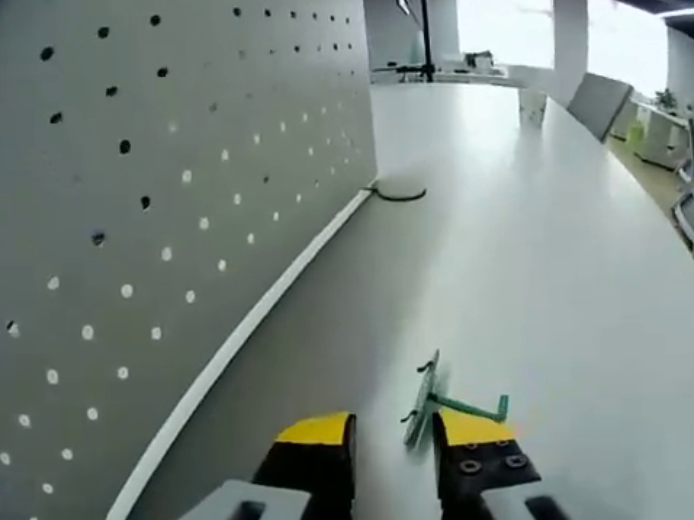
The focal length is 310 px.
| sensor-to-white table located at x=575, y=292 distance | 6.3 inches |
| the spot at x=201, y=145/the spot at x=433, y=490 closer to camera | the spot at x=433, y=490 |
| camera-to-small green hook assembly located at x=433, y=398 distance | 4.7 inches |
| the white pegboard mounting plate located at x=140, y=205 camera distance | 4.1 inches |
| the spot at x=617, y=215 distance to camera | 8.8 inches |
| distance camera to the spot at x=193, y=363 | 5.6 inches |
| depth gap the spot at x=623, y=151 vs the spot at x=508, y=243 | 101.0 inches |
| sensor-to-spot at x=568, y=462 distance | 3.3 inches |
